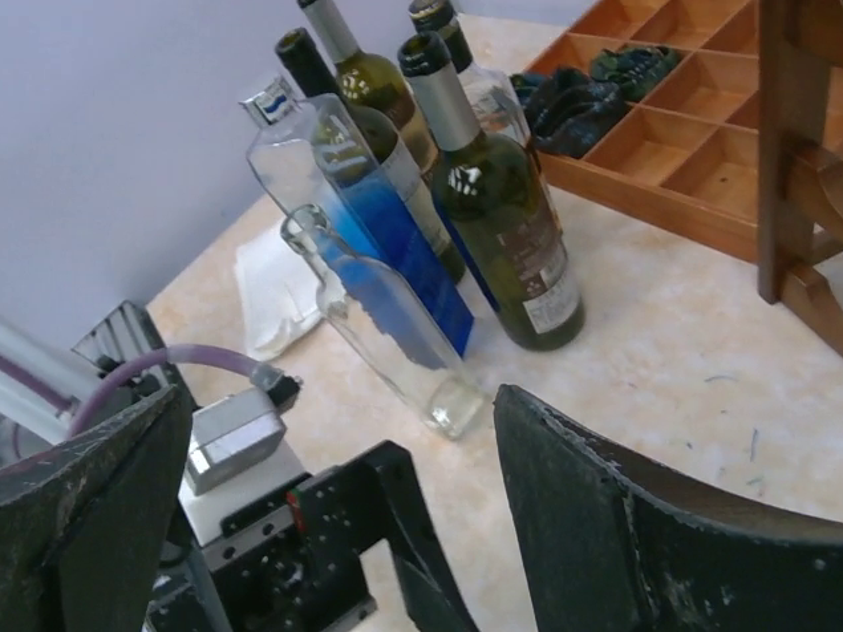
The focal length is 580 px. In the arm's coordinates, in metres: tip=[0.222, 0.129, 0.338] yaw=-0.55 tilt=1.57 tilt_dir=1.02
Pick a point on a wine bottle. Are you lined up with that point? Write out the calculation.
Wine bottle: pixel (298, 53)
Where the gripper would land, going straight down: below the image
Offset right in the image ≈ -0.071 m
Offset up in the image ≈ 0.351 m
Image right, in the arm's axes = (cos(yaw), sin(yaw)) = (cos(-0.55), sin(-0.55)) = (0.853, -0.523)
Image up, in the arm's axes = (-sin(yaw), cos(yaw)) = (0.523, 0.853)
Move = offset right × image right + offset up × image up = -0.071 × (0.853, -0.523) + 0.351 × (0.523, 0.853) = (0.123, 0.337) m
Goal = tip + move = (0.222, 0.129) + (0.123, 0.337) = (0.345, 0.466) m
Length of the move = √(0.123² + 0.337²) = 0.359 m
Lined up (within 0.02 m)? 0.359 ≥ 0.02, so no
